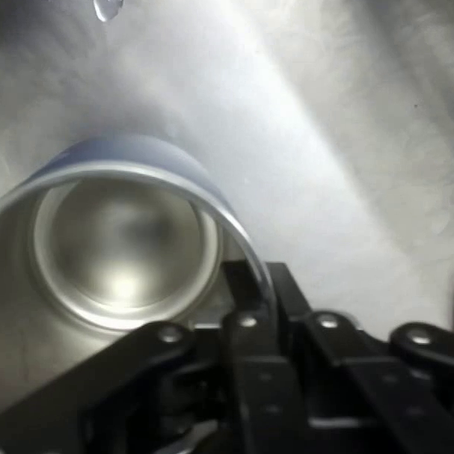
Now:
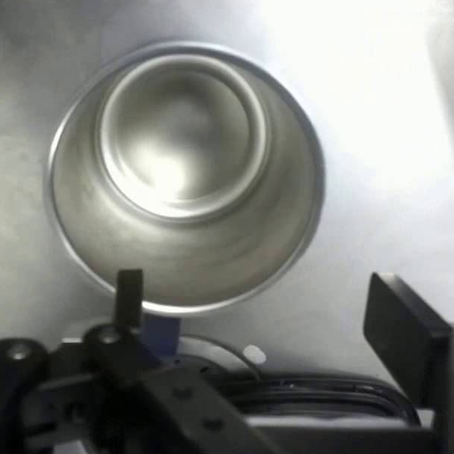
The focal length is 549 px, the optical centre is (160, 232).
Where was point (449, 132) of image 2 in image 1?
[338, 160]
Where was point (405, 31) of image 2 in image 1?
[280, 83]
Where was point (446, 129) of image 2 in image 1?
[335, 158]
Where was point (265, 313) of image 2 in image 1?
hidden
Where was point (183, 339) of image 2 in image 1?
hidden
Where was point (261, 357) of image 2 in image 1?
hidden
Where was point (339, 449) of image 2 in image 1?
on the gripper
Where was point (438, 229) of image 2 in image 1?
[348, 245]
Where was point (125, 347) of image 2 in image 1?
on the gripper
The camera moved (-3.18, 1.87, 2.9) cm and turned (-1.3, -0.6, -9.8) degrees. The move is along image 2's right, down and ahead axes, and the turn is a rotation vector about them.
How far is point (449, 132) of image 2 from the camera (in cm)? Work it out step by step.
In image 1: (338, 160)
Lens distortion: small
With the camera's turn undone = (338, 160) rotated by (1.3, 0.6, 9.8) degrees = (356, 179)
Disparity in x = 356 - 449 = -93 px
Pixels from centre = 356 - 160 = 196 px
Depth = (focal length * move right - pixels from centre * move ahead) / disparity = (549 * (-3.18) - 196 * 2.9) / (-93) = (-1745.82 - 568.4) / (-93) = -2314.22 / (-93) = 24.9 cm
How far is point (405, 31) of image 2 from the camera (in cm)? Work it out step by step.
In image 1: (280, 83)
Lens distortion: small
With the camera's turn undone = (280, 83) rotated by (1.3, 0.6, 9.8) degrees = (312, 93)
Disparity in x = 312 - 405 = -93 px
Pixels from centre = 312 - 160 = 152 px
Depth = (focal length * move right - pixels from centre * move ahead) / disparity = (549 * (-3.18) - 152 * 2.9) / (-93) = (-1745.82 - 440.8) / (-93) = -2186.62 / (-93) = 23.5 cm
